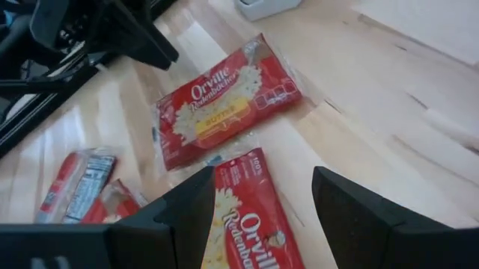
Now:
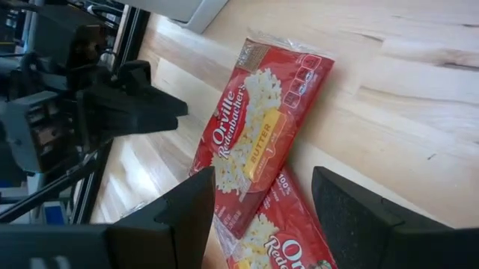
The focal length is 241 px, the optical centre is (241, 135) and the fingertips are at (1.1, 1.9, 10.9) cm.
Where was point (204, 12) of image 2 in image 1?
[269, 4]
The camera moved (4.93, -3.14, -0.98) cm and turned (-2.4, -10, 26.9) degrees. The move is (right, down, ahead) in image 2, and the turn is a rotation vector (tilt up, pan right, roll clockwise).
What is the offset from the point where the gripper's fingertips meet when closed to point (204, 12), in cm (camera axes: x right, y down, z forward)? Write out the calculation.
In image 1: (269, 4)
Lens distortion: small
With the camera's turn undone = (269, 4) rotated by (2.4, 10, -26.9) degrees = (244, -19)
Shift in x = 244 - 204 = 40 px
Pixels from centre = 244 - 241 = 3 px
Depth = (focal length × move right - pixels from centre × move ahead) / shift = (241 × 4.93 - 3 × (-0.98)) / 40 = (1188.13 - (-2.94)) / 40 = 1191.07 / 40 = 29.8 cm
Right of the camera ≈ -4.6 cm
Down from the camera ≈ -15.4 cm
Offset = (right, down, depth) - fingertips = (-4.6, -15.4, 29.8) - (1.1, 1.9, 10.9) = (-5.7, -17.3, 18.9) cm
Would closing now pinch that exact spot? no
